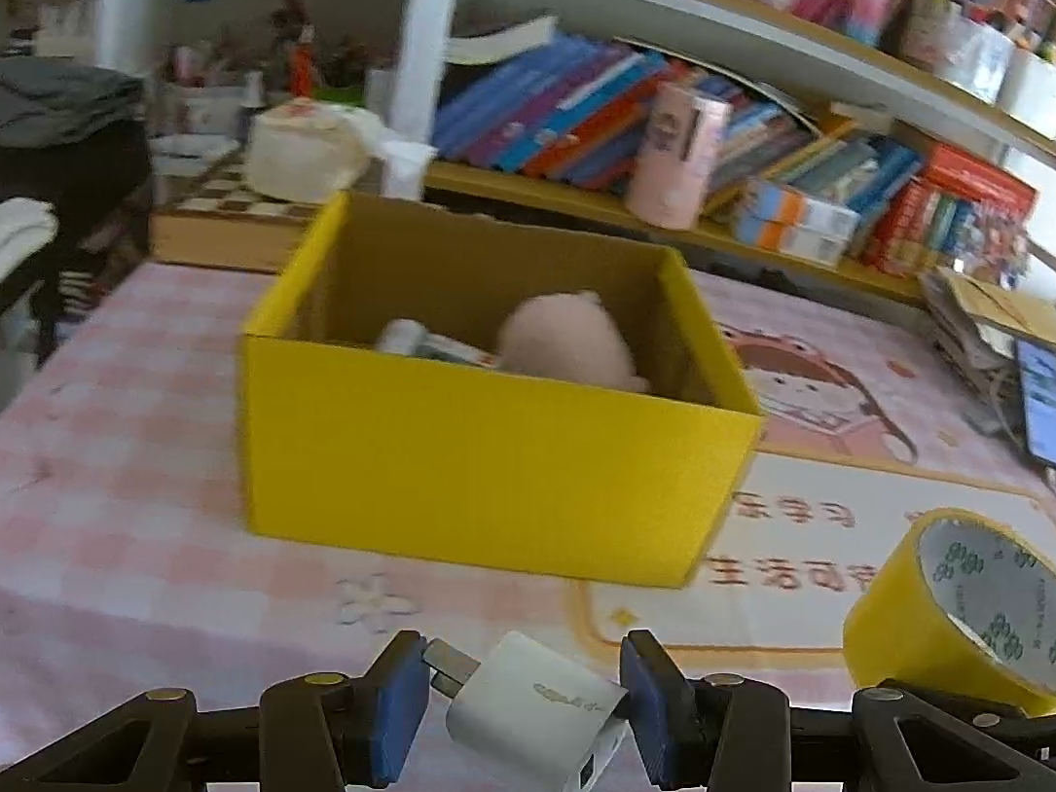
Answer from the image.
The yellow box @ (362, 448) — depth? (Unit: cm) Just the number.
32.2
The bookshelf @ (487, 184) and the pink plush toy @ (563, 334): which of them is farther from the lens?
bookshelf
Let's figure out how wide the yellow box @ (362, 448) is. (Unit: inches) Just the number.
9.2
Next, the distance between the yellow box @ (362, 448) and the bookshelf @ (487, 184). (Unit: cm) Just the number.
55.7
